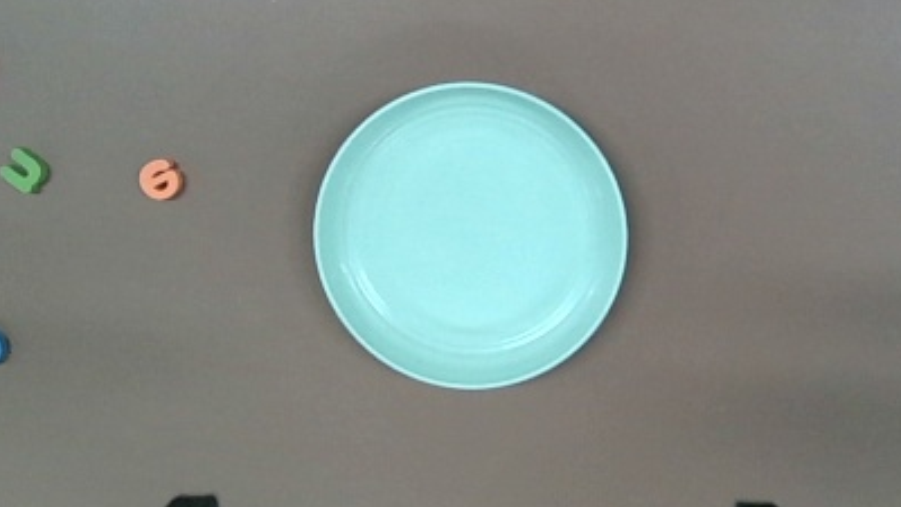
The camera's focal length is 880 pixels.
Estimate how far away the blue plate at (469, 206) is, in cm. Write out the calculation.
Physical size ≈ 19.8 cm
Edges: (316, 236), (627, 236)
Size in the image = 627 − 316 = 311 px
Distance from the camera = focal length × physical size ÷ size in the image = 880 × 19.8 ÷ 311 = 56.0 cm
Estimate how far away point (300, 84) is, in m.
0.56
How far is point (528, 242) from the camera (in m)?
0.57
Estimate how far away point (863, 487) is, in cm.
60.5
